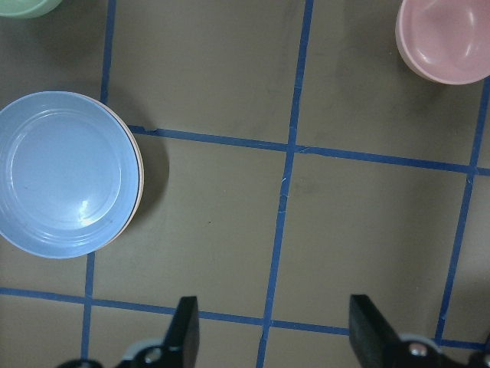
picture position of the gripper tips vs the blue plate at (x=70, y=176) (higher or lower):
lower
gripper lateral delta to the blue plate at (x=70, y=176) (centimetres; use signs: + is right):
-24
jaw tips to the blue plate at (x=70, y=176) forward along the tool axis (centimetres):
31
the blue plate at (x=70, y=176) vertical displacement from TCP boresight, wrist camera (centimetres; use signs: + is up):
3
